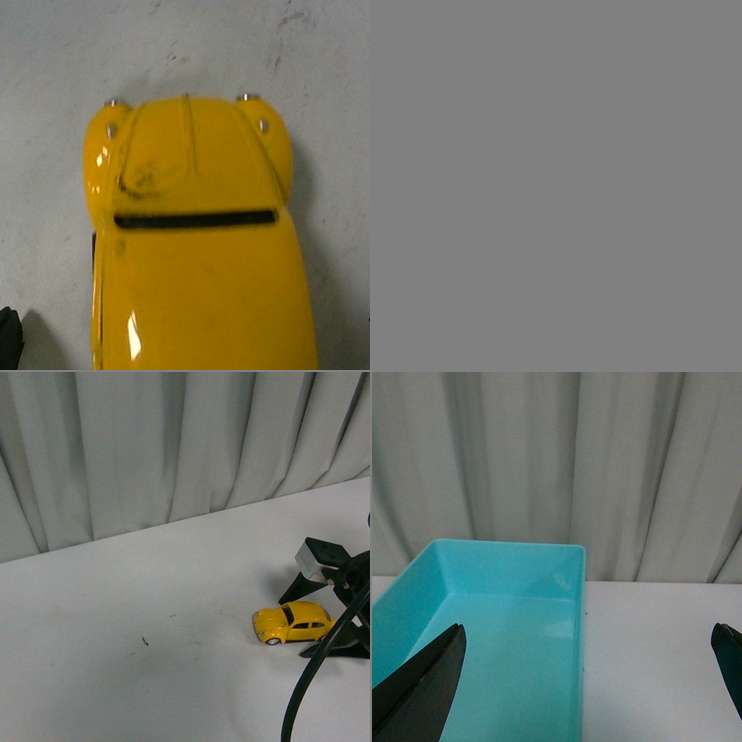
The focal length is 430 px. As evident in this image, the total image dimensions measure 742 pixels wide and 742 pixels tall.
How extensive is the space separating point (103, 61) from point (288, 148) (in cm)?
5.9

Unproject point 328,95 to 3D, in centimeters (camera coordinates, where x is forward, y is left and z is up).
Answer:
(13.2, -4.1, 2.6)

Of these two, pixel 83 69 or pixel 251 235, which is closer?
pixel 251 235

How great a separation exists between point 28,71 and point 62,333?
7.3cm

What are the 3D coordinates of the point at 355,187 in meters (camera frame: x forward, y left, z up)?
(0.122, -0.046, -0.001)

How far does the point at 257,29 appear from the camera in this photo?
138mm

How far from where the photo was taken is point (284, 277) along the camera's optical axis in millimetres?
82

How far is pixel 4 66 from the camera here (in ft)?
0.40

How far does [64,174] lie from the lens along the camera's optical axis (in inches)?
4.37

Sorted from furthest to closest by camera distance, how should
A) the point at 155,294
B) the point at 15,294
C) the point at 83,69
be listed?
the point at 83,69
the point at 15,294
the point at 155,294

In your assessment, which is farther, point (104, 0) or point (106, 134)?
point (104, 0)

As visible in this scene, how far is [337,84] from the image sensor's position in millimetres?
133

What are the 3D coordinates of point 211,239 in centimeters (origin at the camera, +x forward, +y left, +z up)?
(8.2, -0.5, -1.0)

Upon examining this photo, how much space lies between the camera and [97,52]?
0.412 ft

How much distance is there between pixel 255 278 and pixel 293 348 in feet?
0.05

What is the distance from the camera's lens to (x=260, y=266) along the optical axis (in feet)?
0.27

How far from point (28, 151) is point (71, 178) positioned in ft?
0.05

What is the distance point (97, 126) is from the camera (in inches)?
3.75

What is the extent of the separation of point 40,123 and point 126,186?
0.04 meters

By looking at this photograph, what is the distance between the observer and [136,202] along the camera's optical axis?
0.08m

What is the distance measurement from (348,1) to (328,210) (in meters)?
0.07

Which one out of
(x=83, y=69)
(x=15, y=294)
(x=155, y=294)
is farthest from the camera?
(x=83, y=69)
